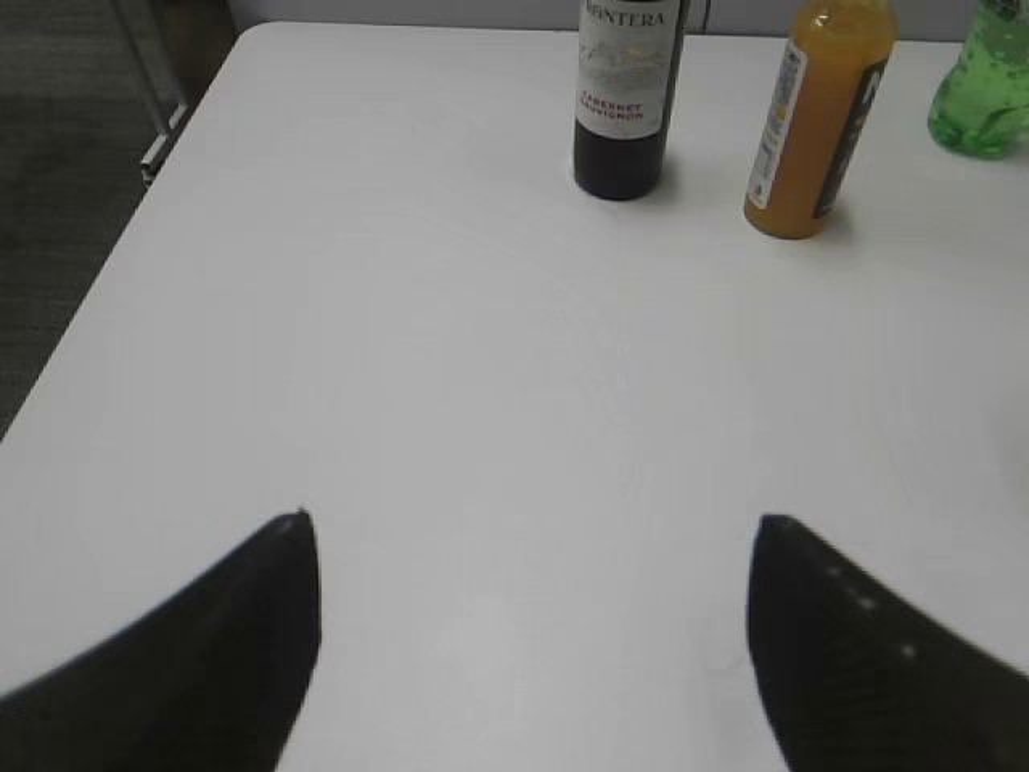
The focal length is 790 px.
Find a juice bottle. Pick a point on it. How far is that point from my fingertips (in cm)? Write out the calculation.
Where the fingertips would meet: at (533, 576), depth ≈ 12.0 cm
Juice bottle: at (841, 41), depth ≈ 38.2 cm
Ahead = object depth - fingertip depth = 38.2 - 12.0 = 26.2 cm
Right of the fingertips ≈ 15.2 cm
Down from the fingertips ≈ -18.7 cm
Distance = √(ahead² + right² + down²) = √(26.2² + 15.2² + (-18.7)²) = 35.6 cm
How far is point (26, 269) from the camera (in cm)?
141.4
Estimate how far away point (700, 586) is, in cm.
33.3
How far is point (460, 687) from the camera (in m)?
0.31
